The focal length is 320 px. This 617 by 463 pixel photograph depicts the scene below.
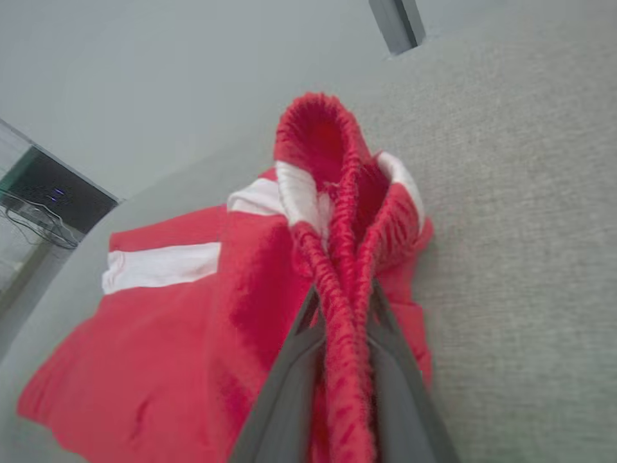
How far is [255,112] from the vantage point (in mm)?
744

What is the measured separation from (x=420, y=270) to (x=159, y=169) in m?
0.989

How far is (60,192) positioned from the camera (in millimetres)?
1740

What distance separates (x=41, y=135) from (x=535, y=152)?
121.3 cm

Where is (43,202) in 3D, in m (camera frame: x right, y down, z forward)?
(-1.340, -0.145, 1.708)

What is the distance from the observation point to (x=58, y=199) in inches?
68.18

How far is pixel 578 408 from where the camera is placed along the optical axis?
7.2 centimetres

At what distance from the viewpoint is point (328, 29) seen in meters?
0.573

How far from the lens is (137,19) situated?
644 mm

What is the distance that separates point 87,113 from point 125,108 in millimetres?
120

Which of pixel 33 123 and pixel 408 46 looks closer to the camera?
pixel 408 46

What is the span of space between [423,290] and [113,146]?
104.3cm

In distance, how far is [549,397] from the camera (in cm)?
7.7

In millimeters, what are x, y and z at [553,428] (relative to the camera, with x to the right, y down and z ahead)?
(65, 53, 73)

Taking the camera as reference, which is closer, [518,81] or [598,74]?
[598,74]

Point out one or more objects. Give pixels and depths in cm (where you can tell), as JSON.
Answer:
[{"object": "table", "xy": [572, 256], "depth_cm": 9.4}, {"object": "gathered waistband", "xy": [340, 211]}]

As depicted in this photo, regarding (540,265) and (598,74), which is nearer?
(540,265)

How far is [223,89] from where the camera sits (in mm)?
718
